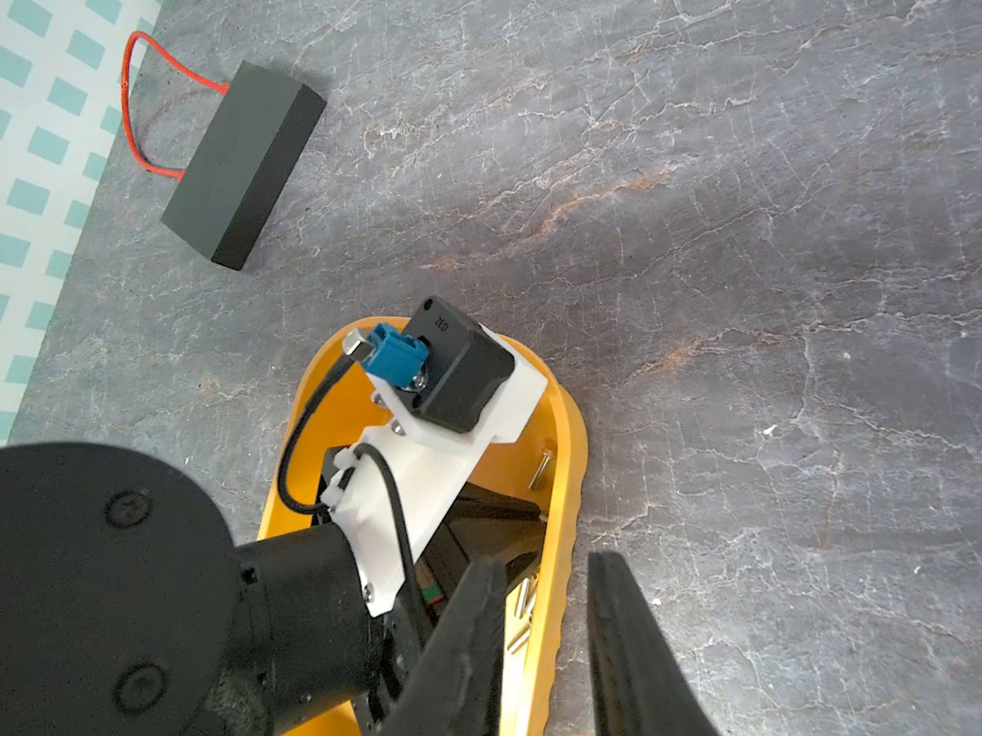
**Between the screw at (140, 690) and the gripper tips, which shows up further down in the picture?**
the screw at (140, 690)

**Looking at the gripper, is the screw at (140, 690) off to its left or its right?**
left

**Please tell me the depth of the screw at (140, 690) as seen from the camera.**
0.083m

